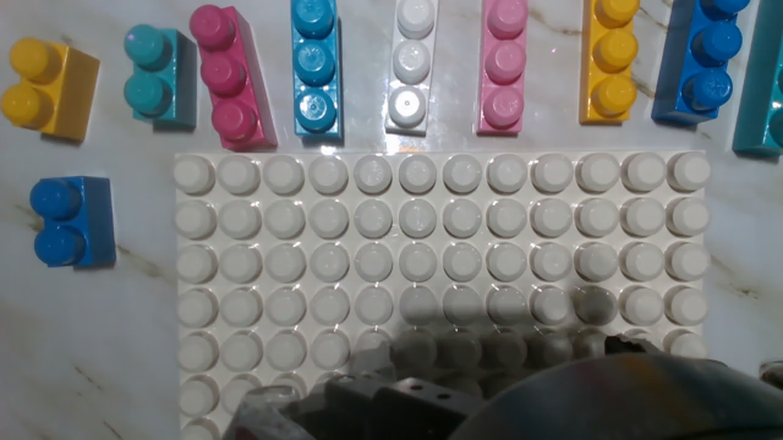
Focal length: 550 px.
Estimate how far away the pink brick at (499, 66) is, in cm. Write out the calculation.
Physical size ≈ 3.0 cm
Edge pixels: (481, 66), (524, 68)
Size in the image = sqrt((524 - 481)^2 + (68 - 66)^2) = 43 px
Distance = focal length * physical size / size in the image = 550 * 3.0 / 43 = 38.4 cm
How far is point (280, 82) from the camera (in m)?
0.422
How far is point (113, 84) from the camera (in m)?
0.422
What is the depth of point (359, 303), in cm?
39.2
